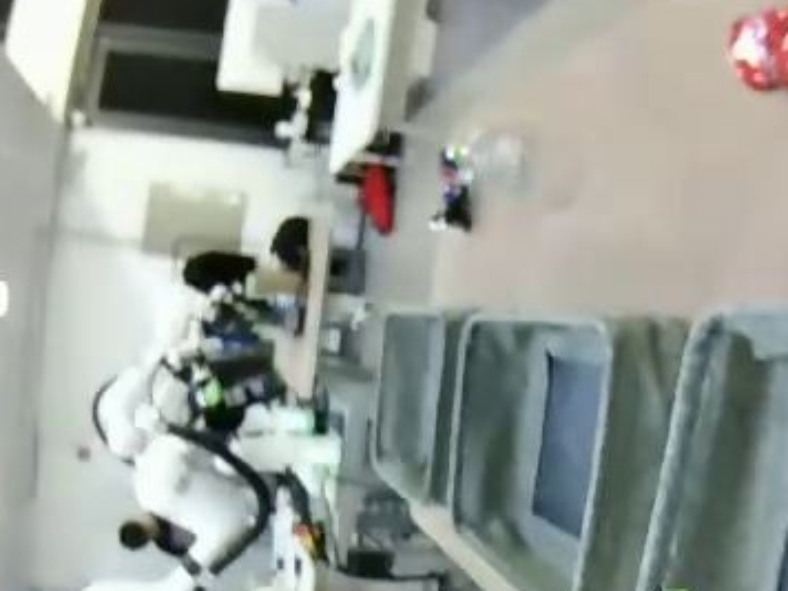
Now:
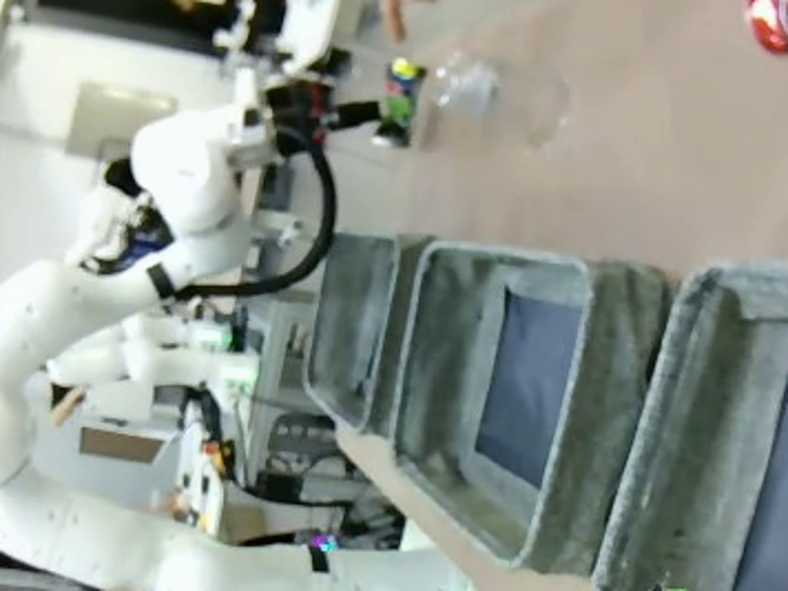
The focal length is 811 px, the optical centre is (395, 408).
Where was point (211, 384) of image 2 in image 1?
[296, 468]
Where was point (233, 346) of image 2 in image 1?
[316, 429]
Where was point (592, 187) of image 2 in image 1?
[617, 245]
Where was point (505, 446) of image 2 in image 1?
[560, 507]
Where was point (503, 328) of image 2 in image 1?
[548, 392]
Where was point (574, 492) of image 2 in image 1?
[614, 546]
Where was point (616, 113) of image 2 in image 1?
[632, 170]
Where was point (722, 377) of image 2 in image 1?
[742, 419]
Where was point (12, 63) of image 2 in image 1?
[78, 168]
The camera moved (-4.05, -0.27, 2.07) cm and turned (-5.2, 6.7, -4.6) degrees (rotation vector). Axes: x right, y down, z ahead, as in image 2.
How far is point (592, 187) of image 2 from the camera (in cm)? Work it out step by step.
Same point in image 1: (617, 245)
Lens distortion: too large to triangulate
Estimated depth ≈ 65.6 cm
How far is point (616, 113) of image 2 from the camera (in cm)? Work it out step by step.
Same point in image 1: (632, 170)
Lens distortion: too large to triangulate
Estimated depth ≈ 63.2 cm
